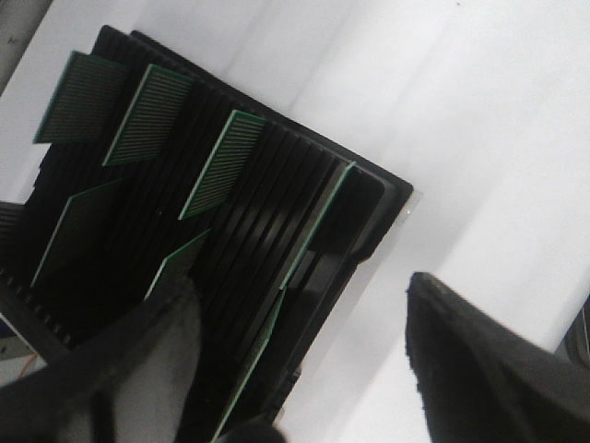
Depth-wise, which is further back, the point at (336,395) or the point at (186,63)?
the point at (186,63)

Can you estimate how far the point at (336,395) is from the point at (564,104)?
about 0.219 meters

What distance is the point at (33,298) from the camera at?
about 0.256 meters

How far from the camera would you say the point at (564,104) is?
about 0.261 meters

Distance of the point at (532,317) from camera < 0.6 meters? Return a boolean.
true

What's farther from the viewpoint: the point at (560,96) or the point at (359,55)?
the point at (359,55)

